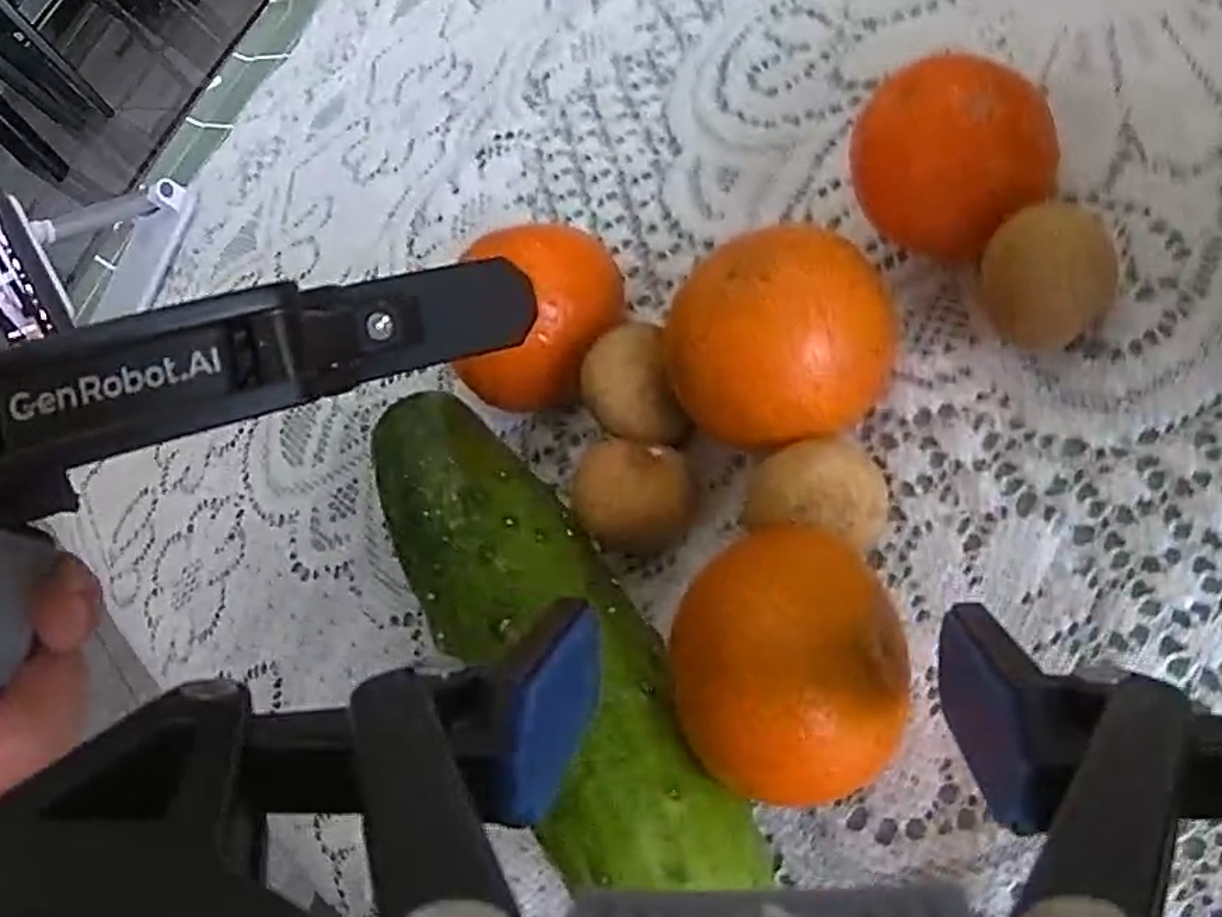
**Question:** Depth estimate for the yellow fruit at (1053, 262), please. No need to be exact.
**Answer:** Looks like 19 cm.

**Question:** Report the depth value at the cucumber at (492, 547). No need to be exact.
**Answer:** It's 20 cm away.

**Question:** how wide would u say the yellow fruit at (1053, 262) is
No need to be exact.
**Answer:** Just about 3 cm.

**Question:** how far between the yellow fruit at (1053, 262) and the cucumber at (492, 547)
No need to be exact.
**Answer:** The distance is about 12 cm.

